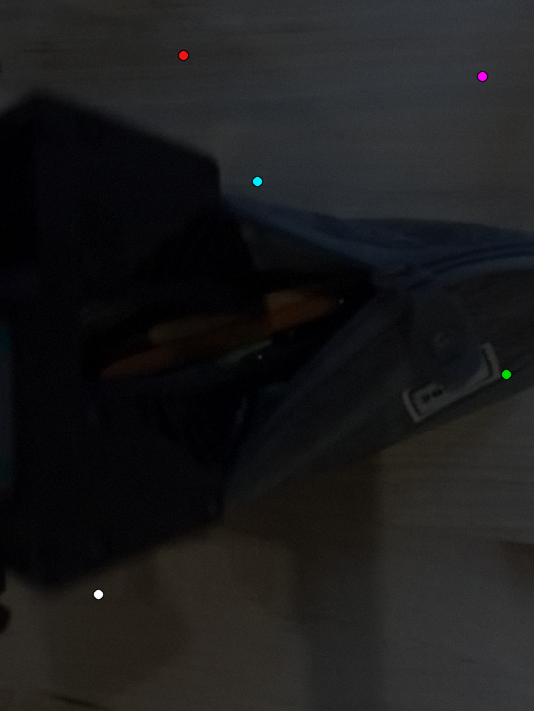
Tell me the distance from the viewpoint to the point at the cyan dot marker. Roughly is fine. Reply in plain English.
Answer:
Measured from the camera, the point at the cyan dot marker is 277mm away.
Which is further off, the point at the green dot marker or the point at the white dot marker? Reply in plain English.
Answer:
From the camera's viewpoint, the farther of the point at the green dot marker and the point at the white dot marker is the point at the white dot marker.
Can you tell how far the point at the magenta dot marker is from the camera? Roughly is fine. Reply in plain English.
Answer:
The point at the magenta dot marker appears at a camera distance of 266mm.
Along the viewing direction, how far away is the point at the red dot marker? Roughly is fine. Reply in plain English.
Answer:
The camera is separated from the point at the red dot marker by 298mm.
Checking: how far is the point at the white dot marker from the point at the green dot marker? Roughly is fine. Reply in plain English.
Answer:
In the real scene, the point at the white dot marker and the point at the green dot marker are separated by 204mm, point to point.
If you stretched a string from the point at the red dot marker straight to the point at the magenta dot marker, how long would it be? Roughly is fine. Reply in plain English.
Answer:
Going straight from the point at the red dot marker to the point at the magenta dot marker covers 161mm.
